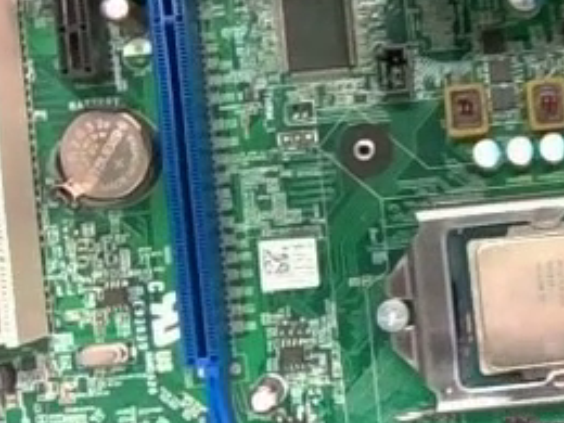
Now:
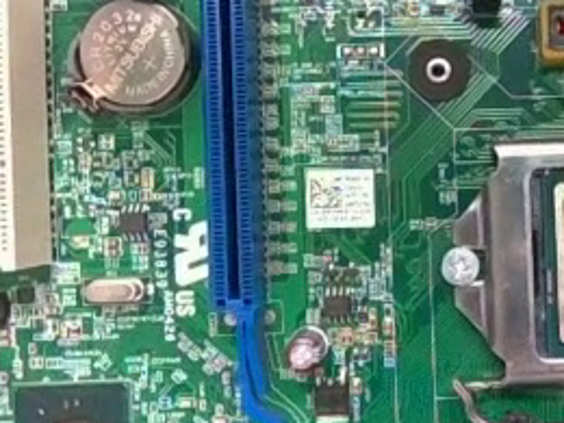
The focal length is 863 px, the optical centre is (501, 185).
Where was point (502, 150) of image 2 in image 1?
[422, 215]
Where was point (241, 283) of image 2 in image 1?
[208, 342]
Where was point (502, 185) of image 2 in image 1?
[423, 245]
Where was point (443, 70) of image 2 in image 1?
[368, 149]
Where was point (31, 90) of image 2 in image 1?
[21, 190]
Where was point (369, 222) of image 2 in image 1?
[315, 282]
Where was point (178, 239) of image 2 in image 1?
[154, 308]
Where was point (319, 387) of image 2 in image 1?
out of view
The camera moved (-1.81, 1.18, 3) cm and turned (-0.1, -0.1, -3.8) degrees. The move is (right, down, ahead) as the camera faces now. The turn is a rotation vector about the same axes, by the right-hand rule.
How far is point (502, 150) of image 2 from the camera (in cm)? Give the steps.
In image 1: (422, 215)
Lens distortion: small
Without the rotation = (422, 215) rotated by (0.1, 0.1, 3.8) degrees = (422, 208)
Parallax in x = 422 − 502 = -80 px
Pixels from centre = 422 − 501 = -79 px
Depth = (focal length × move right − pixels from centre × move ahead) / parallax = (863 × (-1.81) − (-79) × 3) / (-80) = (-1562.03 − (-237)) / (-80) = -1325.03 / (-80) = 16.6 cm
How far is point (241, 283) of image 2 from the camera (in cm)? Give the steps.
In image 1: (208, 342)
Lens distortion: small
Without the rotation = (208, 342) rotated by (0.1, 0.1, 3.8) degrees = (200, 321)
Parallax in x = 200 − 241 = -41 px
Pixels from centre = 200 − 501 = -301 px
Depth = (focal length × move right − pixels from centre × move ahead) / parallax = (863 × (-1.81) − (-301) × 3) / (-41) = (-1562.03 − (-903)) / (-41) = -659.03 / (-41) = 16.1 cm
